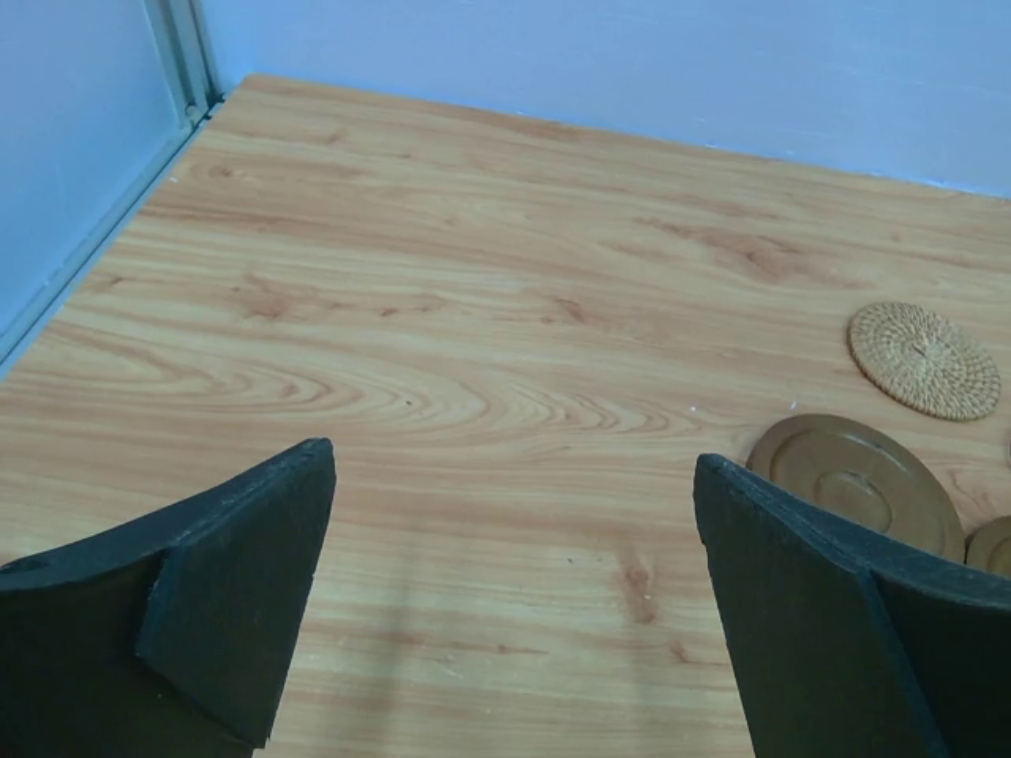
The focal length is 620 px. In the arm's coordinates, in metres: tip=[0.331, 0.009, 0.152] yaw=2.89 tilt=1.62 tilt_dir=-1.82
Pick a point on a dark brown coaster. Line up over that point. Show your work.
Dark brown coaster: at (833, 461)
Spot straight below the gripper: (472, 658)
Error right in the image: about 0.188 m
Error up in the image: about 0.109 m
Image right, in the arm's axes = (cos(yaw), sin(yaw)) = (cos(2.89), sin(2.89)) = (-0.969, 0.249)
Image up, in the arm's axes = (-sin(yaw), cos(yaw)) = (-0.249, -0.969)
Move = error right * image right + error up * image up = 0.188 * (-0.969, 0.249) + 0.109 * (-0.249, -0.969) = (-0.209, -0.059) m
Goal = tip + move = (0.331, 0.009) + (-0.209, -0.059) = (0.122, -0.050) m
Length of the move = sqrt((-0.209)^2 + (-0.059)^2) = 0.217 m
Lined up already (within 0.02 m)? 0.217 >= 0.02, so no
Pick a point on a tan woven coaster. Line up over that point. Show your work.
Tan woven coaster: at (910, 351)
Spot straight below the gripper: (472, 658)
Error right in the image: about 0.276 m
Error up in the image: about 0.207 m
Image right, in the arm's axes = (cos(yaw), sin(yaw)) = (cos(2.89), sin(2.89)) = (-0.969, 0.249)
Image up, in the arm's axes = (-sin(yaw), cos(yaw)) = (-0.249, -0.969)
Move = error right * image right + error up * image up = 0.276 * (-0.969, 0.249) + 0.207 * (-0.249, -0.969) = (-0.319, -0.132) m
Goal = tip + move = (0.331, 0.009) + (-0.319, -0.132) = (0.012, -0.123) m
Length of the move = sqrt((-0.319)^2 + (-0.132)^2) = 0.345 m
Lined up already (within 0.02 m)? 0.345 >= 0.02, so no
